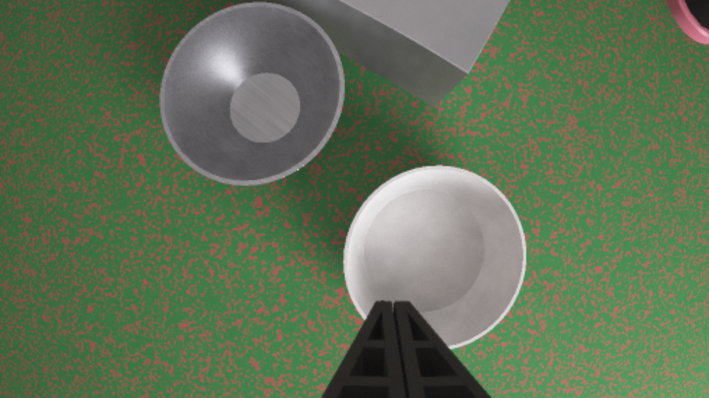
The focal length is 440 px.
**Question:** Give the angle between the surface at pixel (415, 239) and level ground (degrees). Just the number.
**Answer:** 0

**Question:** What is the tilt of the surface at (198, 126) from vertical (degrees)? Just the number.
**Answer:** 32

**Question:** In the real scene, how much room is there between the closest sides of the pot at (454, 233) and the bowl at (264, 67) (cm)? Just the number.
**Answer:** 4.3

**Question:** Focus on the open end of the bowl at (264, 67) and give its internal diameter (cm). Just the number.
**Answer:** 11.9

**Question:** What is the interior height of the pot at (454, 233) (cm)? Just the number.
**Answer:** 5.0

